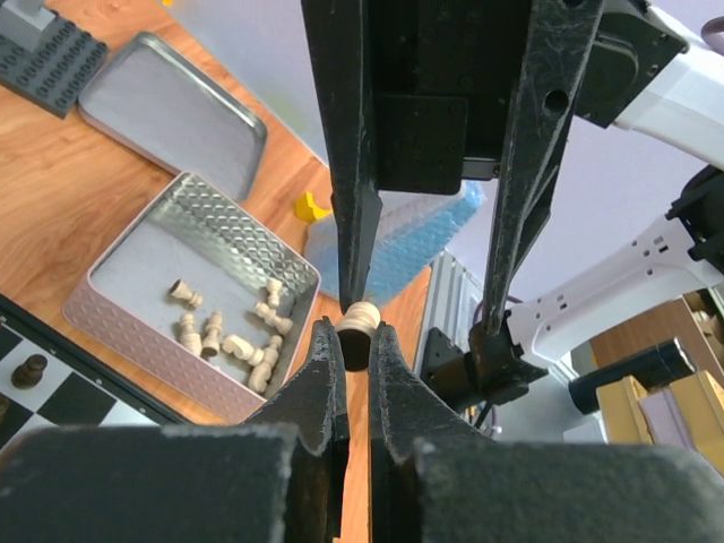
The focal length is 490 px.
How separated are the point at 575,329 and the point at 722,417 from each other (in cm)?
35.1

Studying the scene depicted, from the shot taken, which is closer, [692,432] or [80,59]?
[80,59]

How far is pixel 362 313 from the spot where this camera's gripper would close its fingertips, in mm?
6

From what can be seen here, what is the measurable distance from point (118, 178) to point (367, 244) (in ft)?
1.198

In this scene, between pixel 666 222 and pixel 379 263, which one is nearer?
pixel 666 222

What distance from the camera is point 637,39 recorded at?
25.2 cm

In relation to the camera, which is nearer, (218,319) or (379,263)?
(218,319)

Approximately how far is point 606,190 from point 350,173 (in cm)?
70.2

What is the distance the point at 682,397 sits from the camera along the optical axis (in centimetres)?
71.3

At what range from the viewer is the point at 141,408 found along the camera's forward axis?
0.343 metres

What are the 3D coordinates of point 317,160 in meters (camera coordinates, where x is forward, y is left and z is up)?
(0.728, 0.066, 0.165)

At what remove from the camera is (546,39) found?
0.149 meters

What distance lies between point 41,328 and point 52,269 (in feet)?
0.219

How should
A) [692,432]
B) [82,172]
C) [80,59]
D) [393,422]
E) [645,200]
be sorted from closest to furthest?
[393,422] < [82,172] < [80,59] < [692,432] < [645,200]

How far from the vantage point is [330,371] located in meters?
0.102

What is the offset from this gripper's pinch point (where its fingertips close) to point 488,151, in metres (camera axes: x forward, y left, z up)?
(0.060, -0.054, 0.070)

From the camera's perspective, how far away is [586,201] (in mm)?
771

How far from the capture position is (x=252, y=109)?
2.227 feet

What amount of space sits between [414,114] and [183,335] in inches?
11.64

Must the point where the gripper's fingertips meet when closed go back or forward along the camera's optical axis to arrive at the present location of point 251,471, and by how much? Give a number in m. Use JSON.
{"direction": "back", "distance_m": 0.117}

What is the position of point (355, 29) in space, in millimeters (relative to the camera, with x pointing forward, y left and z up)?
(154, 2, 76)

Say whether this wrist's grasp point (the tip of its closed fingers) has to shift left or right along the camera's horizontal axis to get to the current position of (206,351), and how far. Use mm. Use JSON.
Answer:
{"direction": "left", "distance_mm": 130}

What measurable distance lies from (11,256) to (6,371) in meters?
0.100

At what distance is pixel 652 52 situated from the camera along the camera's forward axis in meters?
0.258

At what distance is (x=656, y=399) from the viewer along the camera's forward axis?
0.743m

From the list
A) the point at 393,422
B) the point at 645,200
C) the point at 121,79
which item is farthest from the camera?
the point at 645,200

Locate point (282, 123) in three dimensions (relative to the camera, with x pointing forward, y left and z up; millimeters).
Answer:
(713, 116, 214)
